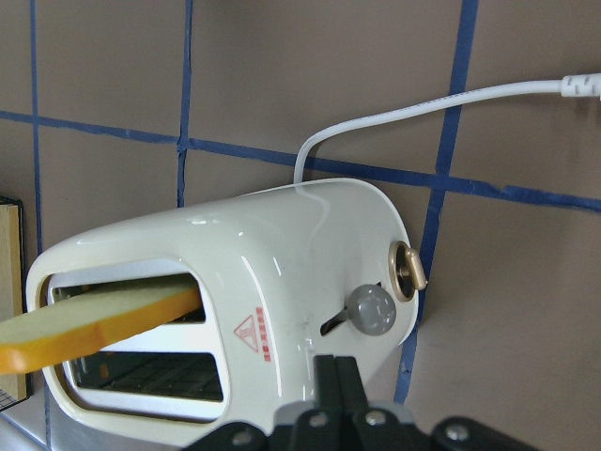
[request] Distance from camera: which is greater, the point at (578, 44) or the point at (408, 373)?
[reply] Farther: the point at (408, 373)
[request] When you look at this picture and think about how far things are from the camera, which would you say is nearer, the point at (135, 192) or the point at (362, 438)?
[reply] The point at (362, 438), it seems.
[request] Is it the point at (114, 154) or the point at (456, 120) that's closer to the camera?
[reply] It looks like the point at (456, 120) is nearer.
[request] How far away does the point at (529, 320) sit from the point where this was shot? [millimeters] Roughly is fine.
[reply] About 289 mm from the camera.
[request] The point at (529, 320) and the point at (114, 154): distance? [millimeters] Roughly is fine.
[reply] About 416 mm.
